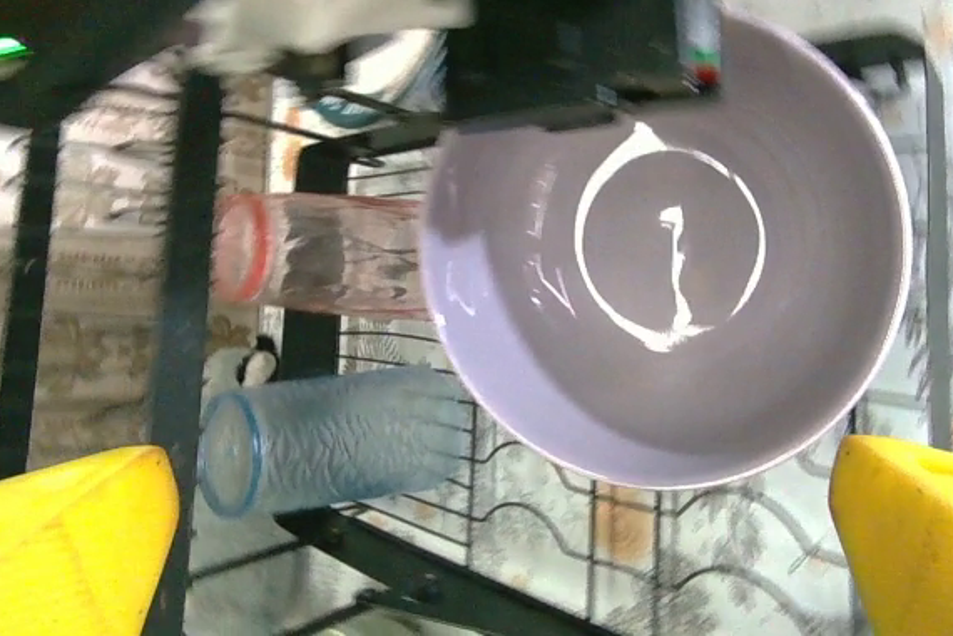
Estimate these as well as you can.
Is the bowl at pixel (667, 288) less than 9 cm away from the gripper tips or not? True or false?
False
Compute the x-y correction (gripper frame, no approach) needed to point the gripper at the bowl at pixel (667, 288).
Right: 6.9 cm, down: 5.8 cm
